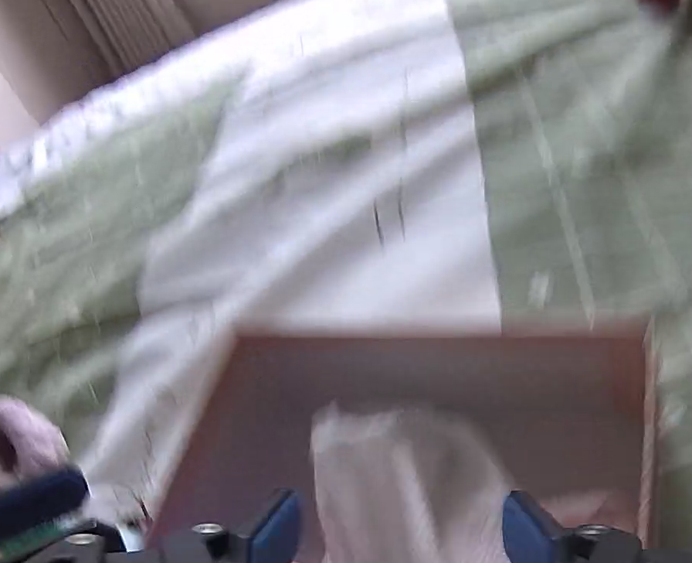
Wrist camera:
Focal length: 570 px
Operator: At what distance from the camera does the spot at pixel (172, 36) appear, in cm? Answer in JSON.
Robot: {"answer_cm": 191.0}
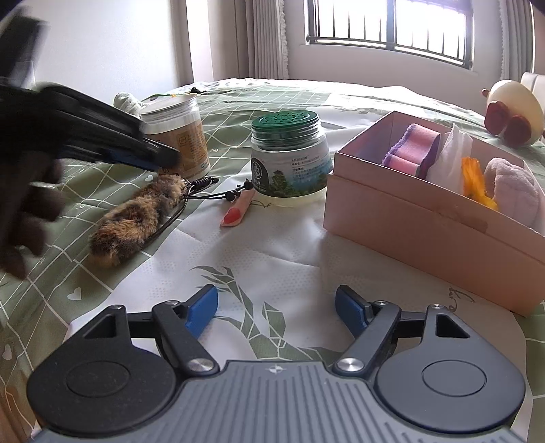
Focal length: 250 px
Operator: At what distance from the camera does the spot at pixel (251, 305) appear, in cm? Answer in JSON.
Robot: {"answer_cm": 15.4}
